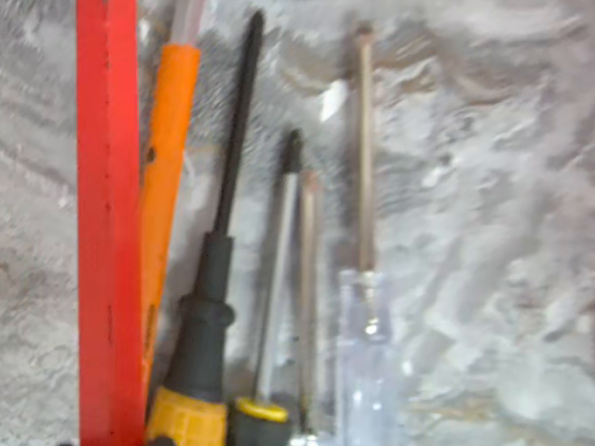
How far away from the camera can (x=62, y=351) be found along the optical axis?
16.4 cm

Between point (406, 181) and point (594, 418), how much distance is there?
8.9 cm

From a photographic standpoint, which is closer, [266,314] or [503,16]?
[266,314]

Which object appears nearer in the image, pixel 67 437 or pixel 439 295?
pixel 67 437

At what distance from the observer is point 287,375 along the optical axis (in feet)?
0.621

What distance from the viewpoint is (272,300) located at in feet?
0.605

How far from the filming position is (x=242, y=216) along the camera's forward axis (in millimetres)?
183

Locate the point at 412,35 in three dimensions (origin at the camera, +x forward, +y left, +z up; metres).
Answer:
(0.202, -0.034, 0.057)

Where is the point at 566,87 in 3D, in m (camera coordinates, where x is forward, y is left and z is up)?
(0.222, -0.082, 0.043)

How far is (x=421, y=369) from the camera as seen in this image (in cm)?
20.6

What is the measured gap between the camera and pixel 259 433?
0.172 metres

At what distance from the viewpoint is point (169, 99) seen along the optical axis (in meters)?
0.165

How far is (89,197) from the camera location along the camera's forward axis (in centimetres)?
9.1

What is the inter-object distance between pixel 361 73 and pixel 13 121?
10.8cm

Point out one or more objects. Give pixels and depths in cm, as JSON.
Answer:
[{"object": "orange hex key", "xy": [169, 144], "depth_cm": 16.5}, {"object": "red hex key", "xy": [107, 190], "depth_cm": 9.0}]

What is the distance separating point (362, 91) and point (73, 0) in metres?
0.093

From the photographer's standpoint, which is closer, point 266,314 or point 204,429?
point 204,429

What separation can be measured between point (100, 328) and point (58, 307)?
83 mm
